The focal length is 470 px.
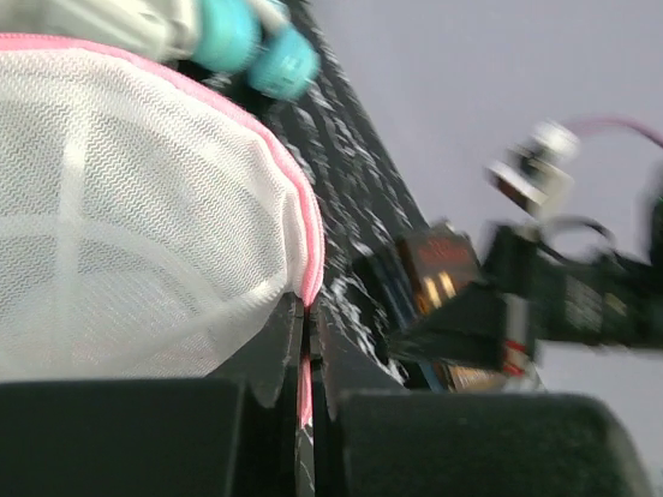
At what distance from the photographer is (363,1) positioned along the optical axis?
76.2 cm

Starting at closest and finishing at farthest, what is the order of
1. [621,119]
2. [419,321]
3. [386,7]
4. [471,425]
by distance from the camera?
1. [471,425]
2. [419,321]
3. [621,119]
4. [386,7]

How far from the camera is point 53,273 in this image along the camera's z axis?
0.127 meters

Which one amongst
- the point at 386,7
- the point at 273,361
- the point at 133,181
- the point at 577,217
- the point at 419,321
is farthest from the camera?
the point at 386,7

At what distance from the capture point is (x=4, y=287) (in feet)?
0.409

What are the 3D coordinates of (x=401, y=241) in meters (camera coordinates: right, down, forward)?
(0.084, -0.008, 0.564)

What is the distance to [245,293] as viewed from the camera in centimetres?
14.2

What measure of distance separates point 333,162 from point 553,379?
51.0 centimetres

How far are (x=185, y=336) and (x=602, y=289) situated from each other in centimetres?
25.0

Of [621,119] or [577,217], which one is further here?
[577,217]

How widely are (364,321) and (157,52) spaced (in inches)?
13.23

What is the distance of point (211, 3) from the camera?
1.467 feet

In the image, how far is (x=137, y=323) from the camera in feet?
0.455

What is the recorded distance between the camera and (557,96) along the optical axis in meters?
0.648

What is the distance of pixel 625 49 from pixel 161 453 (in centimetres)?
72.6

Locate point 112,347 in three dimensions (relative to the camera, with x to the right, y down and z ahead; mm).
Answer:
(-66, 30, 138)

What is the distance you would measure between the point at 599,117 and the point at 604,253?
416 millimetres

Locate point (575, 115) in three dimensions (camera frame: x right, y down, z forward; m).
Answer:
(0.332, -0.180, 0.643)

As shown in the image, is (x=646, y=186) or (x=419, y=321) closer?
(x=419, y=321)

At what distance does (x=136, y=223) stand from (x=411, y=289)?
17.74 inches

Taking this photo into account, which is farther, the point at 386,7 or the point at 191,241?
the point at 386,7

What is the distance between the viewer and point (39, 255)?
0.124 meters

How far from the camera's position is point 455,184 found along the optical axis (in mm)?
759
